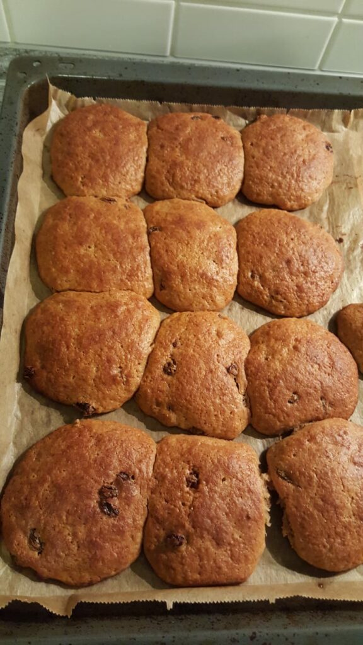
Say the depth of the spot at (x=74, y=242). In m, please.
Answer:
0.49 m
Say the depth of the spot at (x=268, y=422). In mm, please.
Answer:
469 mm
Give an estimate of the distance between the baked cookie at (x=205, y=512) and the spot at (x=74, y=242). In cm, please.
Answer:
21 cm
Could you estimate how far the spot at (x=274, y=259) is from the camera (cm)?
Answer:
51 cm
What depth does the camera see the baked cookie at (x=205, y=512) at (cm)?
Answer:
43 cm
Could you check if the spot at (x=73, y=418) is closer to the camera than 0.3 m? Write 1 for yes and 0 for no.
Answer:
0
